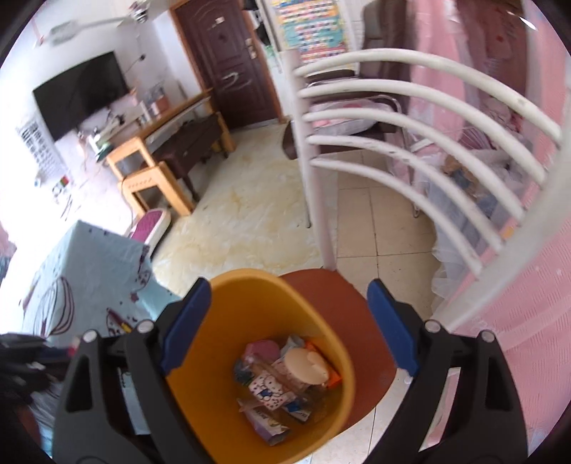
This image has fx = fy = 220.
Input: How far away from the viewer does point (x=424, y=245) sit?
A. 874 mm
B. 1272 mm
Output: A
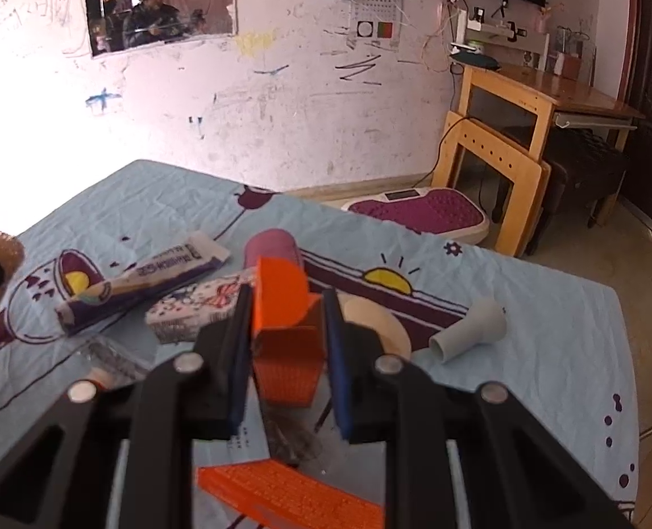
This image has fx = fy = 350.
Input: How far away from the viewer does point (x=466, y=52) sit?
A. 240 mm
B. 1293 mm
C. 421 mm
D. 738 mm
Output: B
